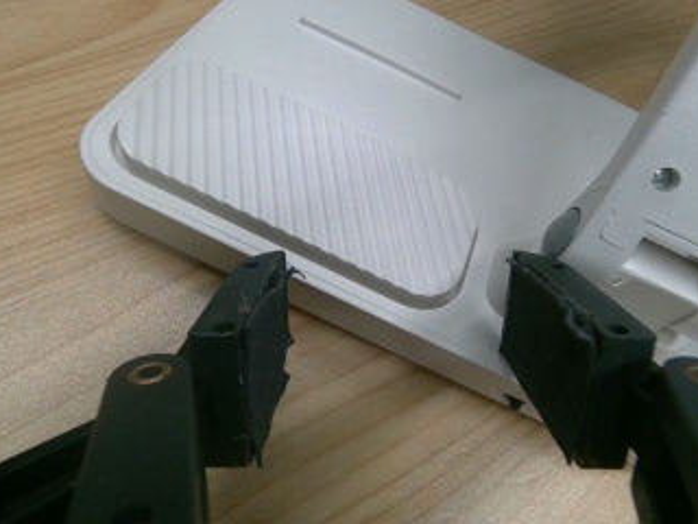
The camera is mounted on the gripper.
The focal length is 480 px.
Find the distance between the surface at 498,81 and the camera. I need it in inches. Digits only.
6.4
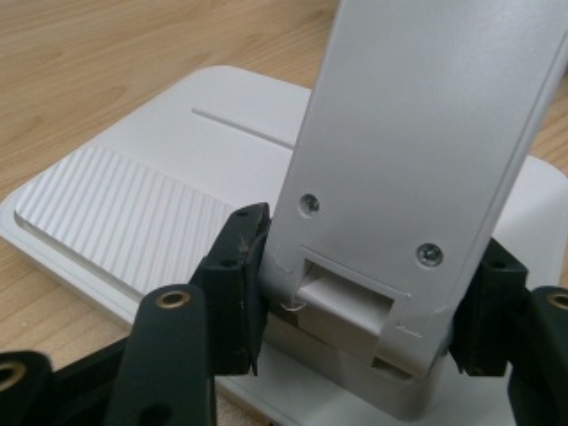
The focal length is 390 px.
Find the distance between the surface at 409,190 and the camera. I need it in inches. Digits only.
2.6
